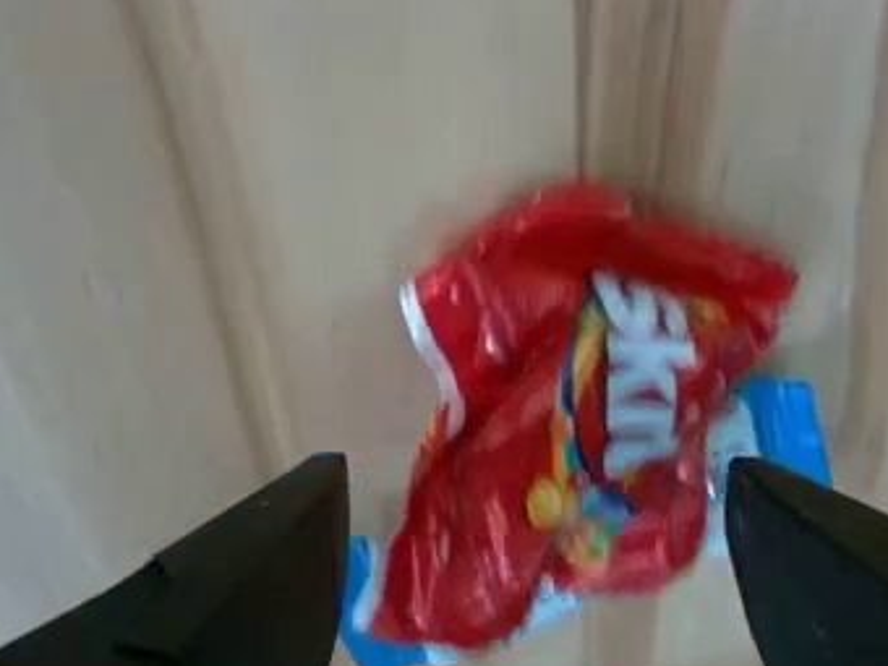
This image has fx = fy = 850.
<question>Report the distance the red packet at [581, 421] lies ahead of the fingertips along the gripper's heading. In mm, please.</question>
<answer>9 mm</answer>
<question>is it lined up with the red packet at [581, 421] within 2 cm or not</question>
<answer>yes</answer>
